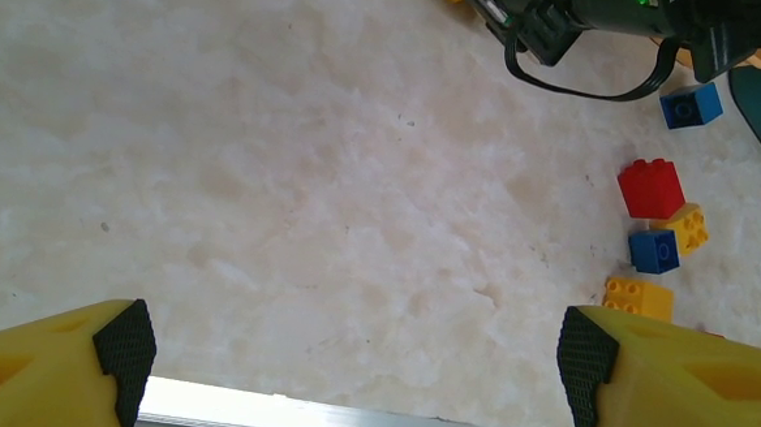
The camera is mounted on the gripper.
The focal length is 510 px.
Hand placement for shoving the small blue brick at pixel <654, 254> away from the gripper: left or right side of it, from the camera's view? left
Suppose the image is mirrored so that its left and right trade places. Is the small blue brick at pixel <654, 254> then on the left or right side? left
